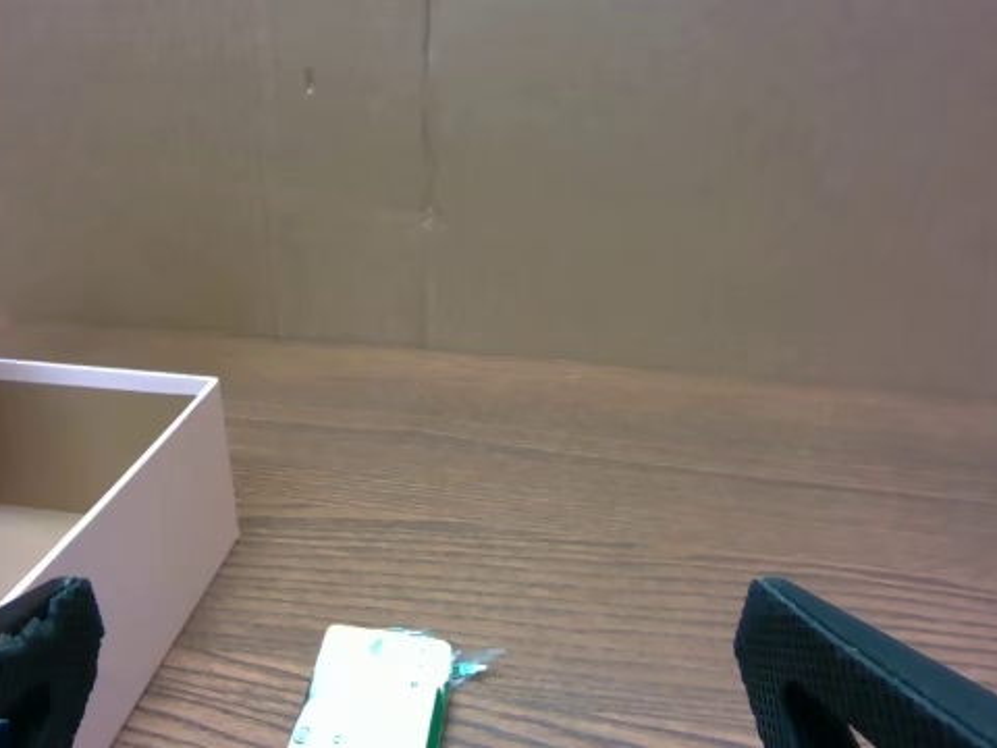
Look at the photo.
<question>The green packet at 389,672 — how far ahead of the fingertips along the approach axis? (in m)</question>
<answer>0.131 meters or so.</answer>
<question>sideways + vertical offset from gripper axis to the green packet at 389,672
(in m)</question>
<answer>It's 0.009 meters to the left and 0.160 meters down.</answer>
